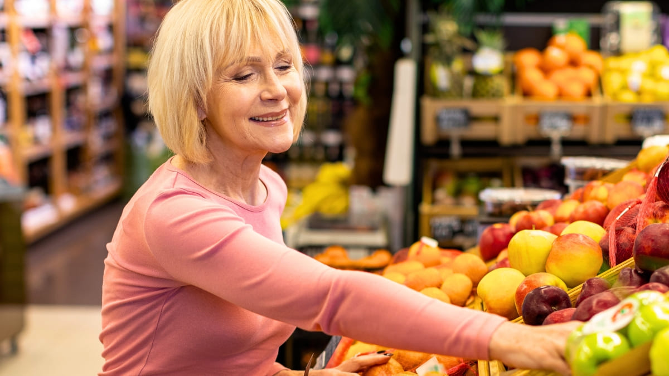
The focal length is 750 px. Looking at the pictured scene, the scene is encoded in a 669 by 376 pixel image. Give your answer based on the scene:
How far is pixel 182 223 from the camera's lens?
124 centimetres

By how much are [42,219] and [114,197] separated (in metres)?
2.03

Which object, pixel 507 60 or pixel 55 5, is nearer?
pixel 507 60

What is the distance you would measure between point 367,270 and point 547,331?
56.1 inches

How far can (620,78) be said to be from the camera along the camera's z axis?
3793 mm

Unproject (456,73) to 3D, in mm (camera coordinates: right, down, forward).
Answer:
(614, -579, 3777)

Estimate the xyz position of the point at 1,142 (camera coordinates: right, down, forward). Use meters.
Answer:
(-2.64, -0.36, 5.96)

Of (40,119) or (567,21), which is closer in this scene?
(567,21)

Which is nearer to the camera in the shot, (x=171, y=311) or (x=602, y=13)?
(x=171, y=311)

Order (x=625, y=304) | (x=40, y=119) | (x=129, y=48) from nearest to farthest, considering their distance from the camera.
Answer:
(x=625, y=304) → (x=40, y=119) → (x=129, y=48)

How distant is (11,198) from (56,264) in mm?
1940

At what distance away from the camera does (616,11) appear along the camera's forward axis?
3912 millimetres

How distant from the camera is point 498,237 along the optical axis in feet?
6.31

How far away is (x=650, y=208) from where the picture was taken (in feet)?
4.58

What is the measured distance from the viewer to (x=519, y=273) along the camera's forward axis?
1532mm

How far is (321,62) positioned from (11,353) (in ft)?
14.4

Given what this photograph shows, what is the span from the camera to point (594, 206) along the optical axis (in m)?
1.77

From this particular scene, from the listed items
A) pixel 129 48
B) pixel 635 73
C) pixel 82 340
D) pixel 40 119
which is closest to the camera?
pixel 635 73

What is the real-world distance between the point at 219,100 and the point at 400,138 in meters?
2.29

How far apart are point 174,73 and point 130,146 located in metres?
7.88

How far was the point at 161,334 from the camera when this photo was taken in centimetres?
143

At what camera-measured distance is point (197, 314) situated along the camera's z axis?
142cm

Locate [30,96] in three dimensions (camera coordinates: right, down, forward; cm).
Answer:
(-291, -88, 716)
